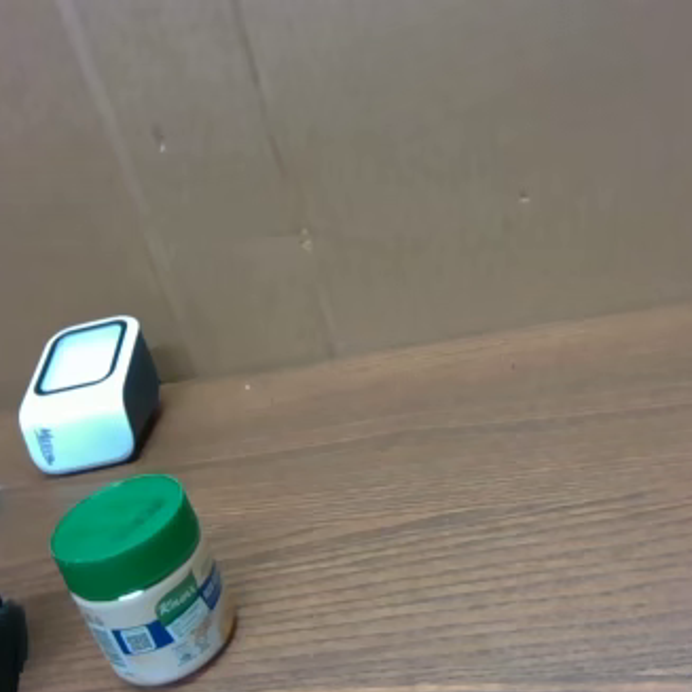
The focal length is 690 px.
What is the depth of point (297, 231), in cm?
60.9
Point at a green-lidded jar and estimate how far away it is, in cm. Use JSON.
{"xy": [134, 559], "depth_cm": 30.3}
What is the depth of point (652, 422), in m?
0.441
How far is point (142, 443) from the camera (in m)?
0.588
